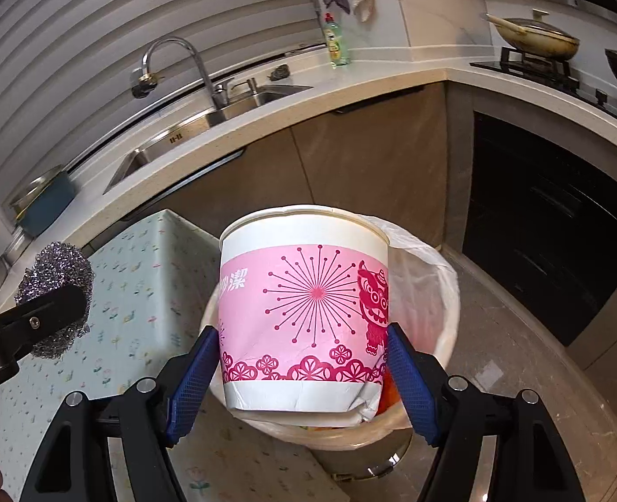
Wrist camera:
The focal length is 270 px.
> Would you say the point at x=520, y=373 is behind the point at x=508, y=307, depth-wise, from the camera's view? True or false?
False
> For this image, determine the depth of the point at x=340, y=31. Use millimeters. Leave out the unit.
747
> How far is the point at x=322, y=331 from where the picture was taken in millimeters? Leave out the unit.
97
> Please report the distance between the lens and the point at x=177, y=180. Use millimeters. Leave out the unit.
473
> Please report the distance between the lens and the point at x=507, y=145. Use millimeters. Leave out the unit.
556
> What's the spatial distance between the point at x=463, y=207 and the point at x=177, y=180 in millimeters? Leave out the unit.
896
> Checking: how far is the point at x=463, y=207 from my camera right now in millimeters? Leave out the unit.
863
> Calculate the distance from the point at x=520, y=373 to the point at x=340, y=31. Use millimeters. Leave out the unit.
1353
